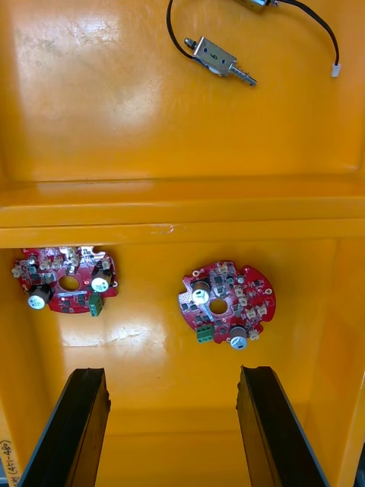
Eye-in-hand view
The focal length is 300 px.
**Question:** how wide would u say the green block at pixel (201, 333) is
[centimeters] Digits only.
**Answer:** 1.6

